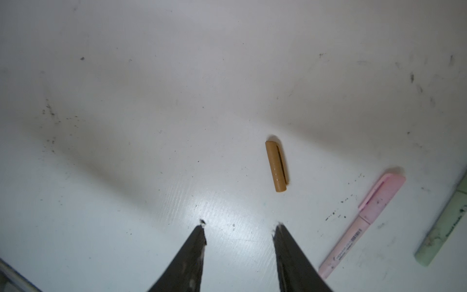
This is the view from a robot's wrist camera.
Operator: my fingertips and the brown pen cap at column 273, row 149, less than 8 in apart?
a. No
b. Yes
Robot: b.
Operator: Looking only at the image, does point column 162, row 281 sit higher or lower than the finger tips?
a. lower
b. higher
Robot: a.
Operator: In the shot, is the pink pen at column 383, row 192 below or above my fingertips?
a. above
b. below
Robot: a.
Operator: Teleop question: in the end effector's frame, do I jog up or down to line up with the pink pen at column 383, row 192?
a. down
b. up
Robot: a.
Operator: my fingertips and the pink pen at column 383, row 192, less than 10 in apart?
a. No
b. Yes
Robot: b.
